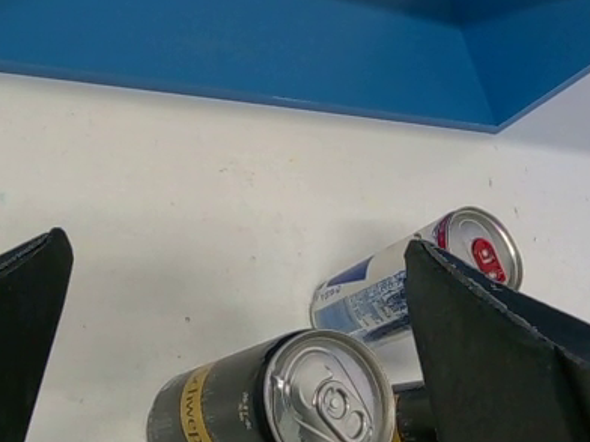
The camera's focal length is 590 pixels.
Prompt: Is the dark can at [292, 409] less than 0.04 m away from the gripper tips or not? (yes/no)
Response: No

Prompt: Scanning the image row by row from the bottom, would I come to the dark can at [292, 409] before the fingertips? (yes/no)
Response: Yes

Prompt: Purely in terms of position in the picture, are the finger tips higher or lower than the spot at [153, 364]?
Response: Higher

